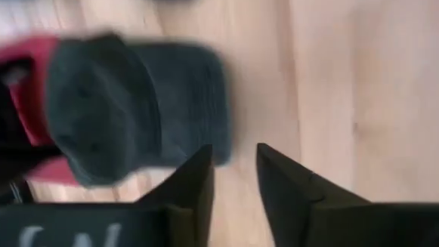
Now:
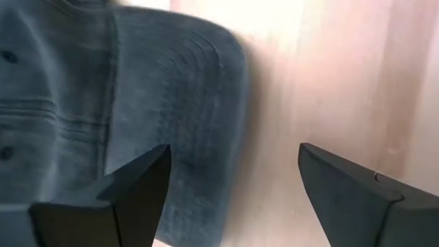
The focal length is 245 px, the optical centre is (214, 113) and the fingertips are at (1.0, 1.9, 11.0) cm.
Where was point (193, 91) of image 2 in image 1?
[201, 86]
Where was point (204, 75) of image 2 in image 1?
[204, 77]
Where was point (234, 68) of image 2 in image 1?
[218, 72]
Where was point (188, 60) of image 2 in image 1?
[192, 70]
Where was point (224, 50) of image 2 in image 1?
[211, 62]
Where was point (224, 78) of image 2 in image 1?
[214, 76]
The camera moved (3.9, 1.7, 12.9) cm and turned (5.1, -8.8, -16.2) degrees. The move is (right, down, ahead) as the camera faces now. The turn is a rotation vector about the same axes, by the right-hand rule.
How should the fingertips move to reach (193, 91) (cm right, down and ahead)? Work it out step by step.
In image 1: (201, 86)
Lens distortion: small
Without the rotation = (201, 86) rotated by (-5.1, 8.8, 16.2) degrees = (243, 110)
Shift in x = 243 - 193 = 50 px
Pixels from centre = 243 - 214 = 29 px
Depth = (focal length * move right - pixels from centre * move ahead) / shift = (245 * 3.9 - 29 * 12.9) / 50 = (955.5 - 374.1) / 50 = 581.4 / 50 = 11.6 cm
Right of the camera = (x - centre x) * depth / focal length = (193 - 214) * 11.6 / 245 = -1.0 cm
Down from the camera = (y - centre y) * depth / focal length = (91 - 113) * 11.6 / 245 = -1.0 cm
Offset = (right, down, depth) - fingertips = (-1.0, -1.0, 11.6) - (1.0, 1.9, 11.0) = (-2.0, -2.9, 0.6) cm
Would closing now pinch that exact spot? no
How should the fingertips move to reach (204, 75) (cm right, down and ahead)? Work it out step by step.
In image 1: (204, 77)
Lens distortion: small
Without the rotation = (204, 77) rotated by (-5.1, 8.8, 16.2) degrees = (249, 103)
Shift in x = 249 - 204 = 45 px
Pixels from centre = 249 - 214 = 35 px
Depth = (focal length * move right - pixels from centre * move ahead) / shift = (245 * 3.9 - 35 * 12.9) / 45 = (955.5 - 451.5) / 45 = 504 / 45 = 11.2 cm
Right of the camera = (x - centre x) * depth / focal length = (204 - 214) * 11.2 / 245 = -0.5 cm
Down from the camera = (y - centre y) * depth / focal length = (75 - 113) * 11.2 / 245 = -1.7 cm
Offset = (right, down, depth) - fingertips = (-0.5, -1.7, 11.2) - (1.0, 1.9, 11.0) = (-1.5, -3.6, 0.2) cm
Would closing now pinch that exact spot? no
